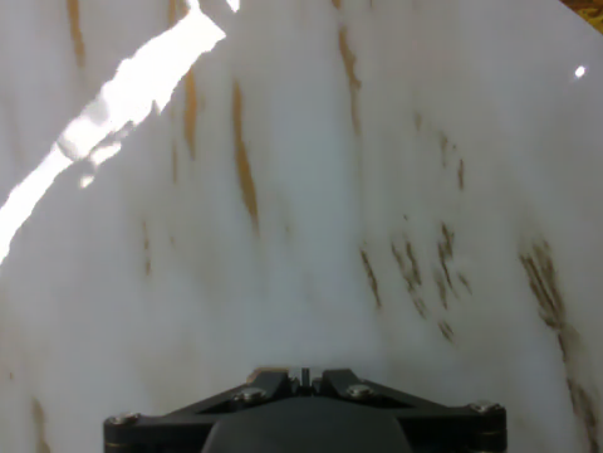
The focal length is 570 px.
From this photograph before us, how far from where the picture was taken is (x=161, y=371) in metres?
0.29

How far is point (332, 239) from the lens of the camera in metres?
0.27

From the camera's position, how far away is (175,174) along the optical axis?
0.29 meters

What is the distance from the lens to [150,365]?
0.958 feet

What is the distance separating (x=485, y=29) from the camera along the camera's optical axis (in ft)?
0.85

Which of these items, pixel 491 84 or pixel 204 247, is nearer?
pixel 491 84

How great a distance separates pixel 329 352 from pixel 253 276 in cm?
5.3

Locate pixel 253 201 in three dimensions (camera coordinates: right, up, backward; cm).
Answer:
(-2.4, 1.2, -28.2)

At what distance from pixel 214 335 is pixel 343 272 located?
0.238 feet

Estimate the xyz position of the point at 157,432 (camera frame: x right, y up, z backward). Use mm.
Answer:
(-28, -40, -111)

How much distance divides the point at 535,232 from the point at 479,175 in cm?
3.6

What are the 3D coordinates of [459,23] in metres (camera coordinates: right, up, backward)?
(0.073, 0.094, -0.261)

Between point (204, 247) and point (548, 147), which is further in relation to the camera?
point (204, 247)

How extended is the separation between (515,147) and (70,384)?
0.25 metres

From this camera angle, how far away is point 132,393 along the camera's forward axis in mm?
294

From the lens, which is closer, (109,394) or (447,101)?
(447,101)

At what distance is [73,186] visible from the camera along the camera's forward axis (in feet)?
0.99

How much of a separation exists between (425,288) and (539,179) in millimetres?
71

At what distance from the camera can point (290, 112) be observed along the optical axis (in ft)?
0.91

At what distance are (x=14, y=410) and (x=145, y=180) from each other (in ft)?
0.47

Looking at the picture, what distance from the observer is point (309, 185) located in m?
0.28
